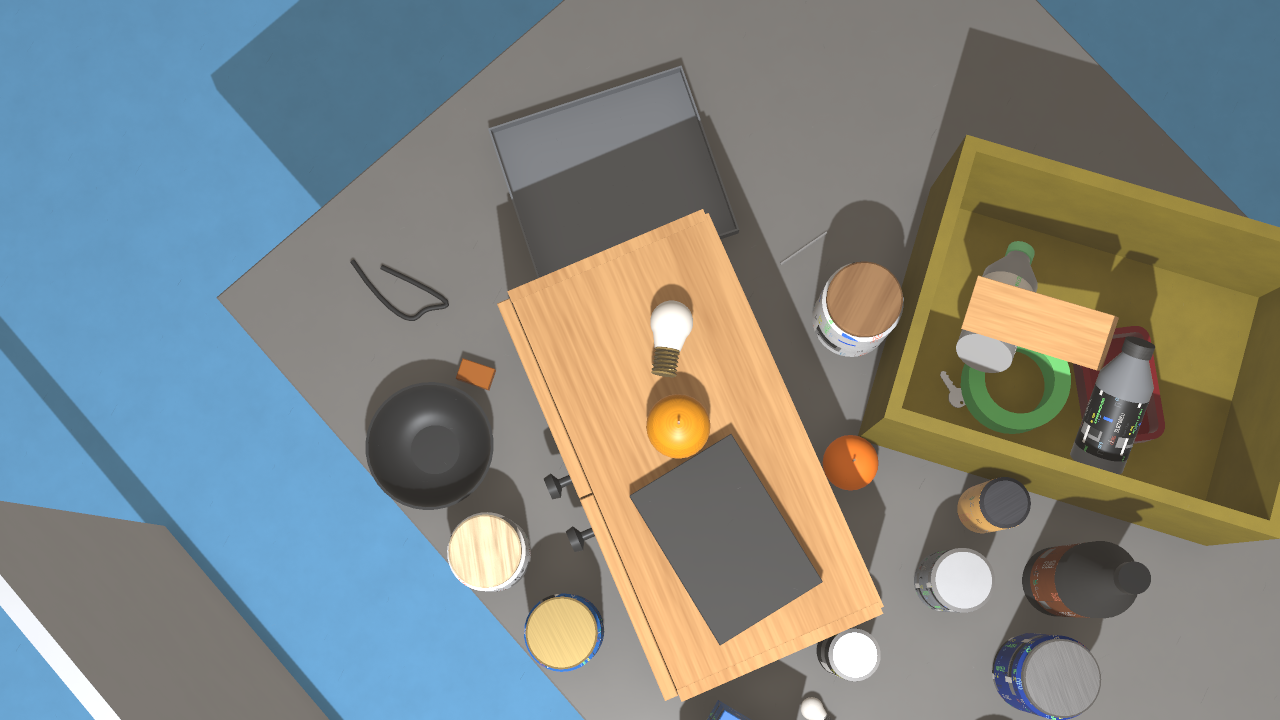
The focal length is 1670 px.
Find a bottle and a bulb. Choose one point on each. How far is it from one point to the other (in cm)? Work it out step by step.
Bottle: pixel (1116, 408), depth ≈ 165.8 cm
Bulb: pixel (669, 335), depth ≈ 163.7 cm
Gap in the image plane ≈ 44.9 cm
Depth gap = 165.8 − 163.7 = 2.1 cm
Distance = √(gap in the image plane² + depth gap²) = √(44.9² + 2.1²) = 44.9 cm
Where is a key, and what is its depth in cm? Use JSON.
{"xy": [954, 391], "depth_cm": 186.2}
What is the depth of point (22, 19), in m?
2.721
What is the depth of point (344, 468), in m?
2.613
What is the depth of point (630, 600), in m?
1.637
